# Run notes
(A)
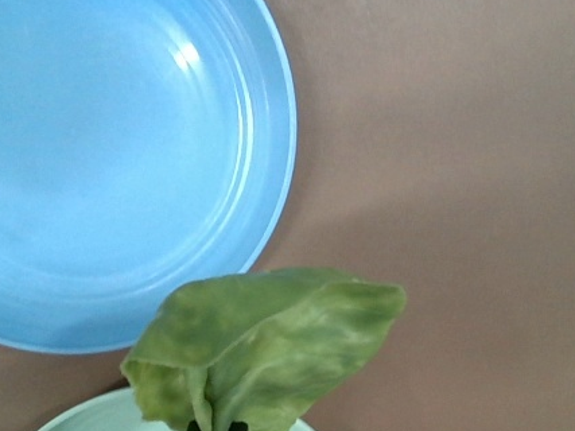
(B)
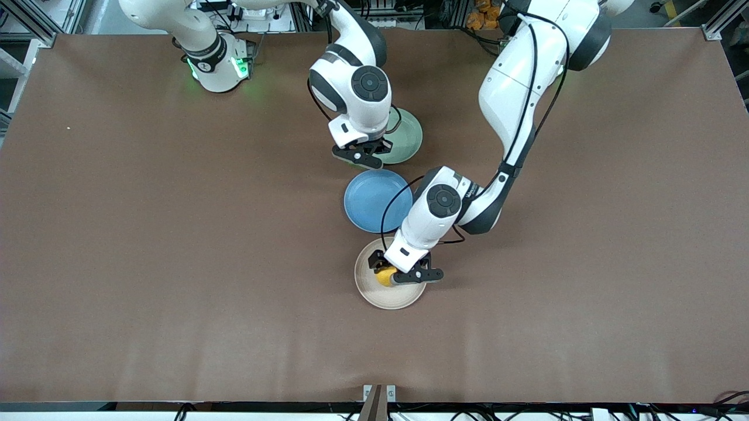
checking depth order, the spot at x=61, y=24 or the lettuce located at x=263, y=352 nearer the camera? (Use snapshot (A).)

the lettuce located at x=263, y=352

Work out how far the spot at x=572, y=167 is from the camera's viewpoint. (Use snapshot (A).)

0.281m

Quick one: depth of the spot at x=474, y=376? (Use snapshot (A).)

0.292m

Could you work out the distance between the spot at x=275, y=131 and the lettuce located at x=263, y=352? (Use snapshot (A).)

0.115m

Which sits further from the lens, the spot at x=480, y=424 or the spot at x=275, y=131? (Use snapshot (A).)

the spot at x=480, y=424

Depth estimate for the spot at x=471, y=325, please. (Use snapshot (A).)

0.287m

